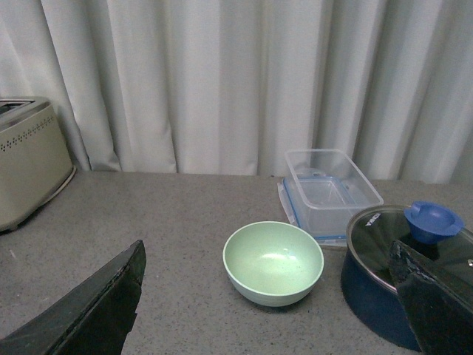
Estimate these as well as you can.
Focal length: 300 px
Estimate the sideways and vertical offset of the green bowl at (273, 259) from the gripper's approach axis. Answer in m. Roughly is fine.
0.05 metres to the right, 0.26 metres down
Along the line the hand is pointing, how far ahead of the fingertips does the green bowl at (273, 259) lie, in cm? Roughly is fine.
Approx. 25 centimetres
